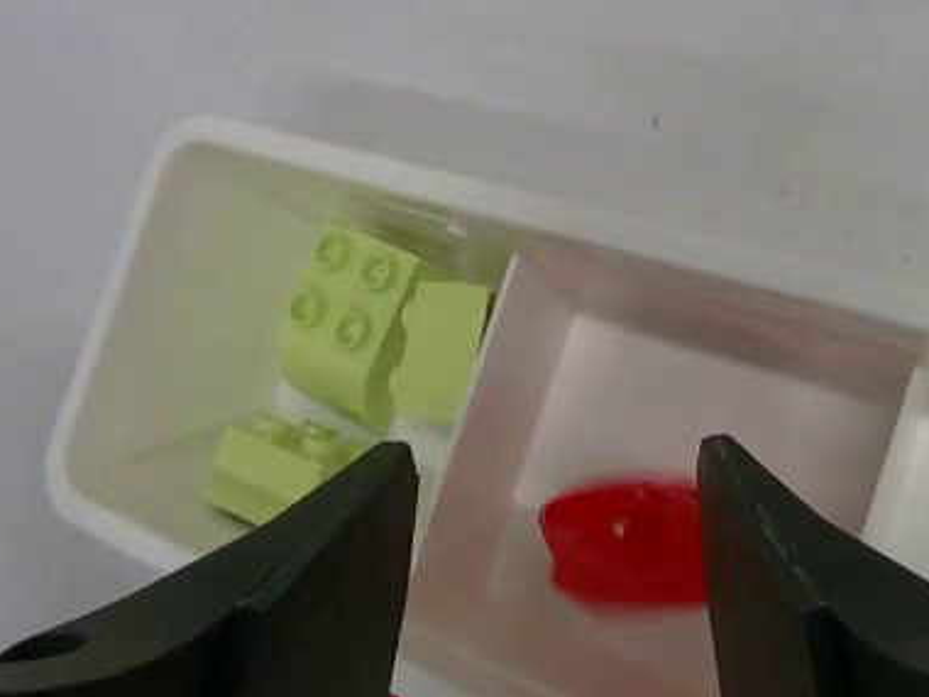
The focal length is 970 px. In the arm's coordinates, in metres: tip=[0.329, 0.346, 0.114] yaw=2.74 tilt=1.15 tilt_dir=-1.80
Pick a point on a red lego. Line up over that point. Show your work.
Red lego: at (624, 544)
Going straight down, the gripper lands at: (703, 499)
Error right in the picture ≈ -0.014 m
Error up in the picture ≈ -0.010 m
Picture right, in the arm's axes = (cos(yaw), sin(yaw)) = (cos(2.74), sin(2.74)) = (-0.920, 0.391)
Picture up, in the arm's axes = (-sin(yaw), cos(yaw)) = (-0.391, -0.920)
Move = error right × picture right + error up × picture up = -0.014 × (-0.920, 0.391) + (-0.010) × (-0.391, -0.920) = (0.017, 0.004) m
New position = tip + move = (0.329, 0.346) + (0.017, 0.004) = (0.346, 0.350) m
Length of the move = √(0.017² + 0.004²) = 0.017 m
Already lined up (within 0.02 m)? 0.017 < 0.02, so yes
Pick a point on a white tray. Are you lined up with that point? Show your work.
White tray: at (172, 328)
Going straight down, the gripper lands at: (703, 499)
Error right in the picture ≈ -0.119 m
Error up in the picture ≈ 0.043 m
Picture right, in the arm's axes = (cos(yaw), sin(yaw)) = (cos(2.74), sin(2.74)) = (-0.920, 0.391)
Picture up, in the arm's axes = (-sin(yaw), cos(yaw)) = (-0.391, -0.920)
Move = error right × picture right + error up × picture up = -0.119 × (-0.920, 0.391) + 0.043 × (-0.391, -0.920) = (0.093, -0.086) m
New position = tip + move = (0.329, 0.346) + (0.093, -0.086) = (0.422, 0.260) m
Length of the move = √(0.093² + (-0.086)²) = 0.127 m
Lined up (within 0.02 m)? 0.127 ≥ 0.02, so no
